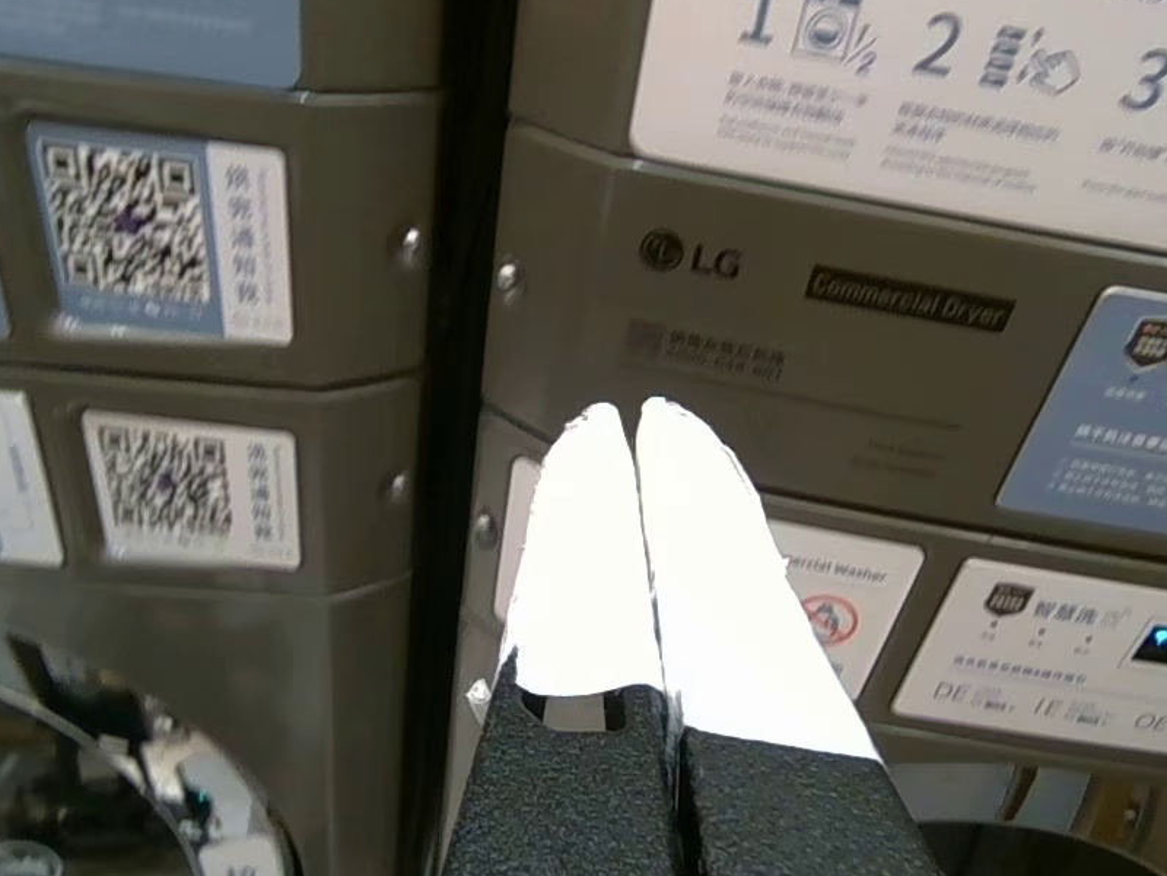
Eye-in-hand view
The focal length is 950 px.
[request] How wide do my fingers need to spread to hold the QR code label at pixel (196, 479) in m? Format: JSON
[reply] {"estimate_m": 0.098}
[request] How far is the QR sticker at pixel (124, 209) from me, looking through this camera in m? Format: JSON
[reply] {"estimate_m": 0.381}
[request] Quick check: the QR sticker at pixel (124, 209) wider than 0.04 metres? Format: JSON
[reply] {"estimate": true}
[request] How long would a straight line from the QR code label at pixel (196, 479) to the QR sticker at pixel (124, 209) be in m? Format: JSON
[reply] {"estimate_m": 0.137}
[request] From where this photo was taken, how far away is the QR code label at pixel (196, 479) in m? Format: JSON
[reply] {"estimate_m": 0.464}
